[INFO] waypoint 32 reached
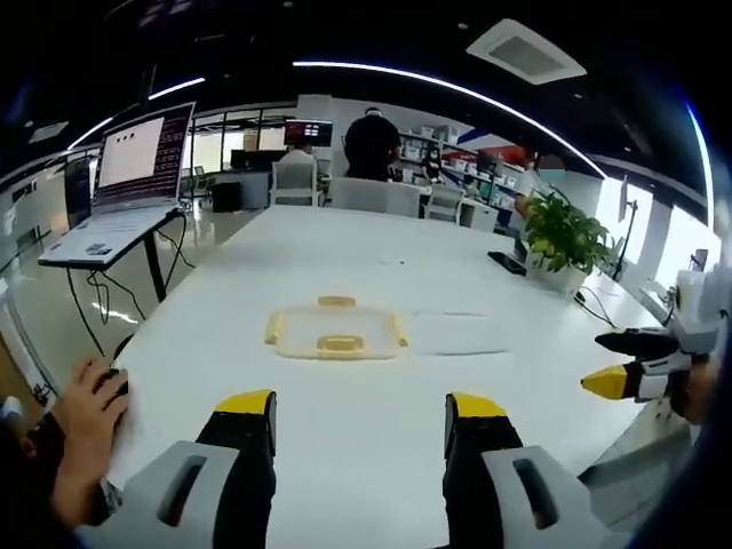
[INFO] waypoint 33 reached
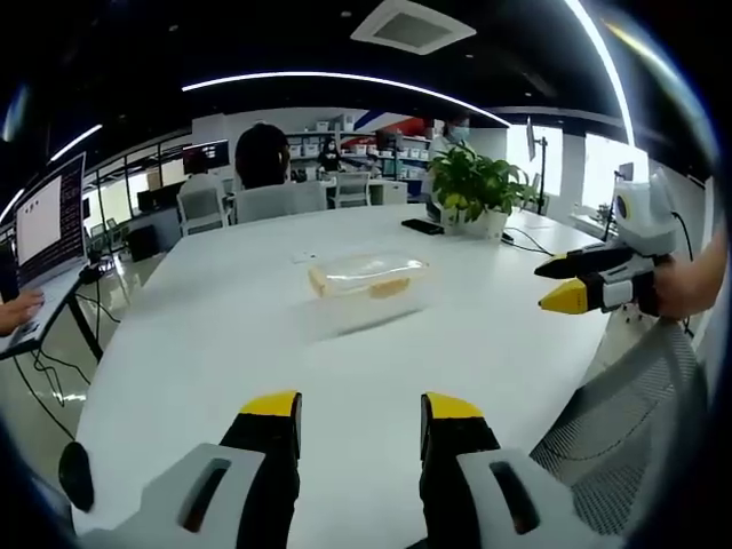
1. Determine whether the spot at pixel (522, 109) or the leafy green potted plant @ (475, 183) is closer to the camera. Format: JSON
{"estimate": "leafy green potted plant @ (475, 183)"}
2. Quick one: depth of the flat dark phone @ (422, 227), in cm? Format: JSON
{"estimate_cm": 83.8}
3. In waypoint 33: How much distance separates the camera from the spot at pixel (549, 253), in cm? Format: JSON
{"estimate_cm": 67.7}
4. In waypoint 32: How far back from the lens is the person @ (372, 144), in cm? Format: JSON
{"estimate_cm": 210.4}
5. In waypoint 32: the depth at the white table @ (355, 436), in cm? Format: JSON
{"estimate_cm": 21.3}
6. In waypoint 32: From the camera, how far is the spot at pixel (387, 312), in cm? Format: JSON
{"estimate_cm": 41.6}
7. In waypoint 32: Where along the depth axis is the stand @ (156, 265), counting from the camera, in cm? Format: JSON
{"estimate_cm": 51.9}
